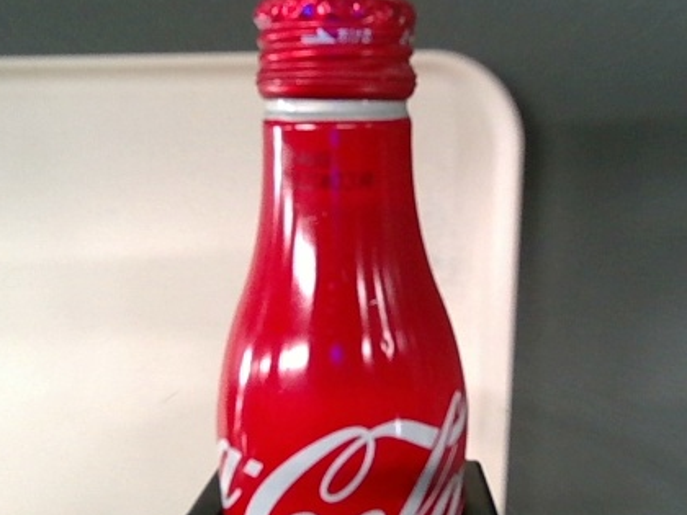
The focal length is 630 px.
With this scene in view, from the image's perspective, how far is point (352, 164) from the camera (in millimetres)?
101

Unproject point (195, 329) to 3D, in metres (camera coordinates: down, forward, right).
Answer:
(0.032, 0.279, -0.064)

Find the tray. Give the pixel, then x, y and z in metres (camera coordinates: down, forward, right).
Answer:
(48, 309), at (0.024, 0.295, -0.134)

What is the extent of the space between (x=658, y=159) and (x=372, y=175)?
0.174 meters

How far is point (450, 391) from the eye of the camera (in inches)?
4.31

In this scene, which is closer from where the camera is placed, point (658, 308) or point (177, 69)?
point (658, 308)

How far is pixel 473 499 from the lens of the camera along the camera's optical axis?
0.407 feet

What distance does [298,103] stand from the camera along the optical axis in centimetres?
10.2

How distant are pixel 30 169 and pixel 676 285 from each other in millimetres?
278

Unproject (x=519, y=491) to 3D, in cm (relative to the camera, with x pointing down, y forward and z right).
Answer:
(9.7, 25.4, 7.3)

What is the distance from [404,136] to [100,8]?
8.71 inches

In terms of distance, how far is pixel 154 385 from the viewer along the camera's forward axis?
286 millimetres

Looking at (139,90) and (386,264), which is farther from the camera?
(139,90)

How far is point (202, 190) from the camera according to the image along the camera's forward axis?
0.272 meters

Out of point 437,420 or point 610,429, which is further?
point 610,429

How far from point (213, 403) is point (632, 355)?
0.177 metres

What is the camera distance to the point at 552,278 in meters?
0.244

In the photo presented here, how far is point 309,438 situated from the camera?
0.337ft

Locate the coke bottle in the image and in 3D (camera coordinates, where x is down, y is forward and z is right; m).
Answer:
(337, 404), at (0.024, 0.101, -0.001)
